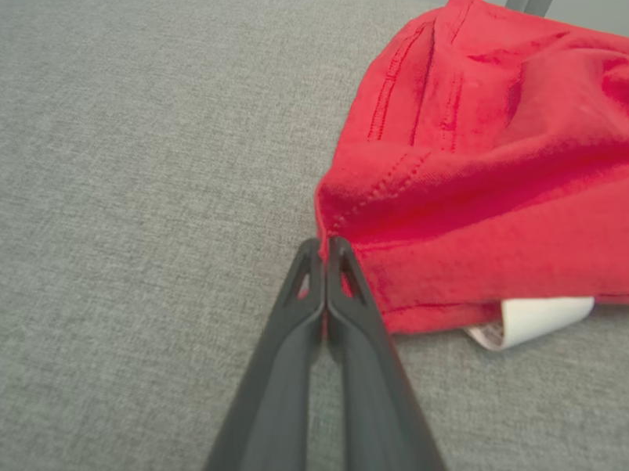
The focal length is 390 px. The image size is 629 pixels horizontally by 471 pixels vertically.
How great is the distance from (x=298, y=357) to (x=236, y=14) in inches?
9.39

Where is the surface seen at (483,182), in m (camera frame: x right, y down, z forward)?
(0.055, -0.017, 0.124)

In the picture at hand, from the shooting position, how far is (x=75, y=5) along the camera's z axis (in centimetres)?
23.7

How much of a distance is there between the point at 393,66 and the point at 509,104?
0.060 m

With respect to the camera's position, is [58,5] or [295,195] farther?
[58,5]

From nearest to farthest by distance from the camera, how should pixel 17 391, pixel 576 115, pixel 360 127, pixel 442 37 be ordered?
pixel 17 391 < pixel 576 115 < pixel 360 127 < pixel 442 37

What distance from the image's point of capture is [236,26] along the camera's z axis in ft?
0.741

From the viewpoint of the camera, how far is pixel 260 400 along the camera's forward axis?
0.061 metres

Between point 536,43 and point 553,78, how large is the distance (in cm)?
7.3

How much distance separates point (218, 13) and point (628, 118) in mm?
231

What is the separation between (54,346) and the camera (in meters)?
0.105

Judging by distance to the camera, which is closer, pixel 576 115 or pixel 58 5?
pixel 576 115

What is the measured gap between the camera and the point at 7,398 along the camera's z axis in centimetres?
9.6

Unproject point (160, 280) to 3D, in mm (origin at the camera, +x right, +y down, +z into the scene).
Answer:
(-48, 14, 119)

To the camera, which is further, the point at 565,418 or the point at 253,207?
the point at 253,207

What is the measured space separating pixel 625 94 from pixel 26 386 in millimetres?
262

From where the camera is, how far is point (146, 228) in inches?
5.09

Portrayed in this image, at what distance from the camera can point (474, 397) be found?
4.17 inches

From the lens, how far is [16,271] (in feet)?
0.383

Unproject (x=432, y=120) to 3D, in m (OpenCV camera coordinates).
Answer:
(0.052, -0.050, 0.168)

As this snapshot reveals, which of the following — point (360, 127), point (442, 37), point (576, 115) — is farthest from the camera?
point (442, 37)

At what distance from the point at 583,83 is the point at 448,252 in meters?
0.106

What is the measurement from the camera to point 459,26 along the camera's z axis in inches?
9.35
